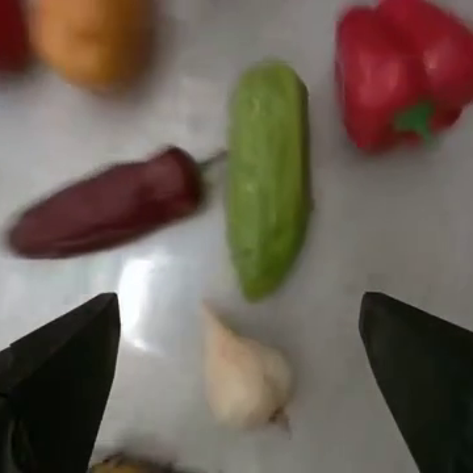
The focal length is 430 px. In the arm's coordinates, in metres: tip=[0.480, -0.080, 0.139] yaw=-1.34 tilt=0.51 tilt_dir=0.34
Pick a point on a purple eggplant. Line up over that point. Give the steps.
Purple eggplant: at (105, 204)
Going straight down, the gripper lands at: (235, 311)
Error right in the image ≈ -0.067 m
Error up in the image ≈ 0.055 m
Image right, in the arm's axes = (cos(yaw), sin(yaw)) = (cos(-1.34), sin(-1.34)) = (0.229, -0.973)
Image up, in the arm's axes = (-sin(yaw), cos(yaw)) = (0.973, 0.229)
Move = error right × image right + error up × image up = -0.067 × (0.229, -0.973) + 0.055 × (0.973, 0.229) = (0.038, 0.078) m
New position = tip + move = (0.480, -0.080) + (0.038, 0.078) = (0.518, -0.002) m
Distance to move = √(0.038² + 0.078²) = 0.087 m
Lined up to begin with (within 0.02 m)? 0.087 ≥ 0.02, so no
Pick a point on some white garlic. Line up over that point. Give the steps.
White garlic: at (245, 375)
Going straight down, the gripper lands at: (235, 311)
Error right in the image ≈ 0.005 m
Error up in the image ≈ -0.031 m
Image right, in the arm's axes = (cos(yaw), sin(yaw)) = (cos(-1.34), sin(-1.34)) = (0.229, -0.973)
Image up, in the arm's axes = (-sin(yaw), cos(yaw)) = (0.973, 0.229)
Move = error right × image right + error up × image up = 0.005 × (0.229, -0.973) + (-0.031) × (0.973, 0.229) = (-0.029, -0.012) m
New position = tip + move = (0.480, -0.080) + (-0.029, -0.012) = (0.451, -0.092) m
Distance to move = √((-0.029)² + (-0.012)²) = 0.031 m
Lined up to begin with (within 0.02 m)? 0.031 ≥ 0.02, so no
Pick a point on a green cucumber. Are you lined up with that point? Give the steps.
Green cucumber: at (267, 178)
Going straight down, the gripper lands at: (235, 311)
Error right in the image ≈ 0.016 m
Error up in the image ≈ 0.064 m
Image right, in the arm's axes = (cos(yaw), sin(yaw)) = (cos(-1.34), sin(-1.34)) = (0.229, -0.973)
Image up, in the arm's axes = (-sin(yaw), cos(yaw)) = (0.973, 0.229)
Move = error right × image right + error up × image up = 0.016 × (0.229, -0.973) + 0.064 × (0.973, 0.229) = (0.066, -0.001) m
New position = tip + move = (0.480, -0.080) + (0.066, -0.001) = (0.546, -0.081) m
Distance to move = √(0.066² + (-0.001)²) = 0.066 m
Lined up (within 0.02 m)? 0.066 ≥ 0.02, so no
